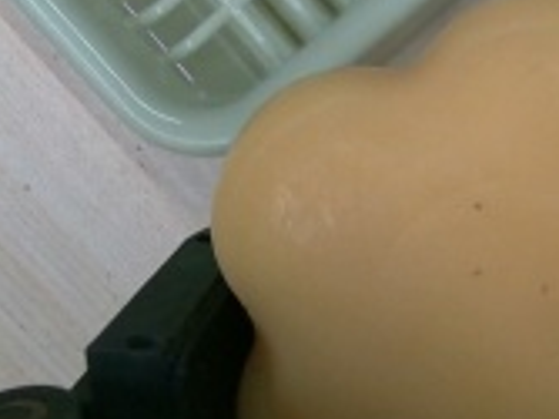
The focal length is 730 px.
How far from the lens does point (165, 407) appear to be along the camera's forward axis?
0.07 m

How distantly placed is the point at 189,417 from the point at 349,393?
16mm

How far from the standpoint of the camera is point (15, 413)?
0.07 metres

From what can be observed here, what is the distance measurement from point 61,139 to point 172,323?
0.361ft

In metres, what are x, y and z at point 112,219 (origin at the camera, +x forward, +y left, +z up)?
(0.175, 0.036, -0.002)

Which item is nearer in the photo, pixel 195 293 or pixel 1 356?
pixel 195 293

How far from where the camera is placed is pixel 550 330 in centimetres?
6.5

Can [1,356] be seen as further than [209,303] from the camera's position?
Yes

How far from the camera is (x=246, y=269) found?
0.08m

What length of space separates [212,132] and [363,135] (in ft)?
0.23

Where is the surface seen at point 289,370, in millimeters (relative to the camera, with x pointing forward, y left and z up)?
(77, -1, -17)

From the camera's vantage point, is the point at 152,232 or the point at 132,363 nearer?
the point at 132,363

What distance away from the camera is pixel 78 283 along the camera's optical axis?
7.01 inches

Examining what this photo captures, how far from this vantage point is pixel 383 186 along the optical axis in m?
0.07

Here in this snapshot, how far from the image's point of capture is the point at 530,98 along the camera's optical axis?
0.213 ft

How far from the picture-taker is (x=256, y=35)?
5.98 inches

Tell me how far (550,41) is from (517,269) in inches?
0.86

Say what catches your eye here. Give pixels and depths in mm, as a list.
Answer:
- orange flower-shaped soap [510, 306]: 66 mm
